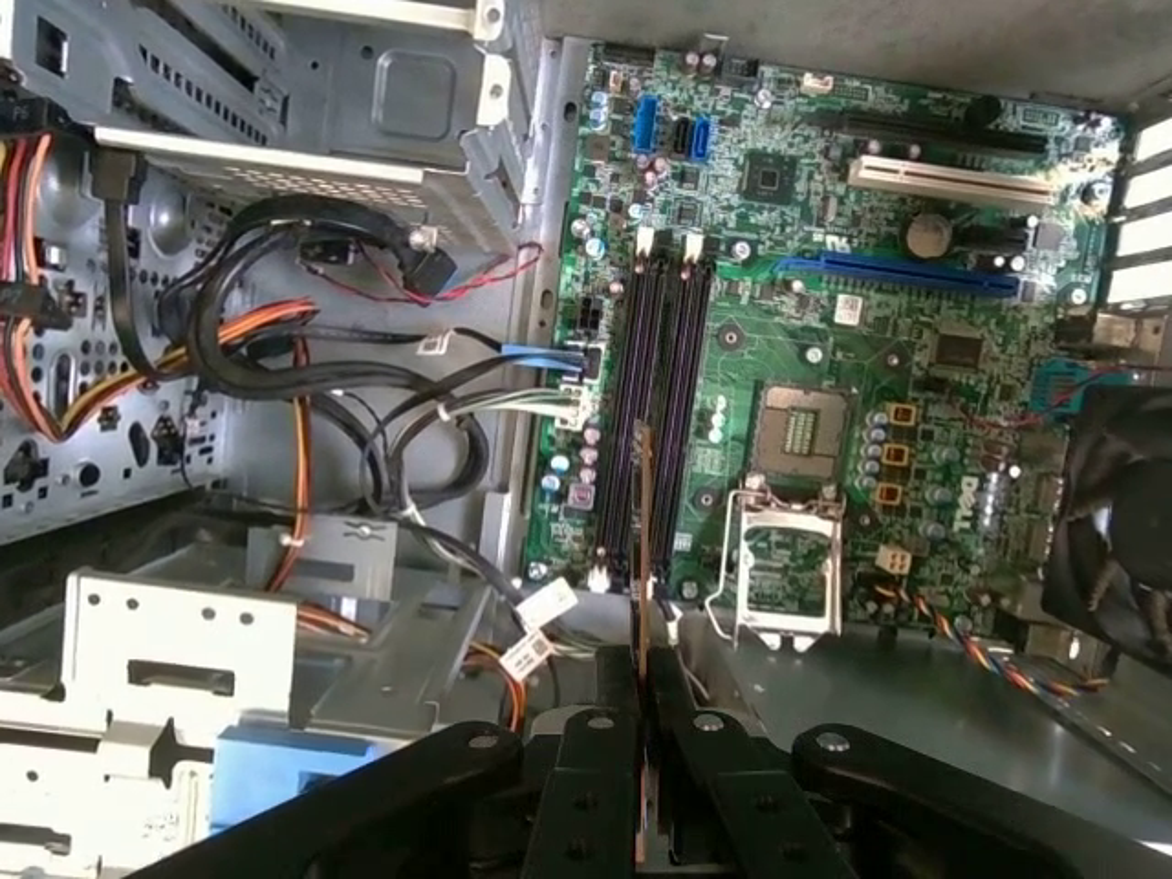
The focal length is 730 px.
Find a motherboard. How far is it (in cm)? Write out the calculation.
Location: (824, 273)
Edges: (781, 633), (857, 79)
Size in pixels = √((857 - 781)² + (633 - 79)²) = 559 px
Actual size ≈ 24.6 cm
Depth = focal length × actual size / size in pixels = 730 × 24.6 / 559 = 32.1 cm
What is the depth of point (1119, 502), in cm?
26.1
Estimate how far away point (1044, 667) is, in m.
0.31
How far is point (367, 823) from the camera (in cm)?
8.6
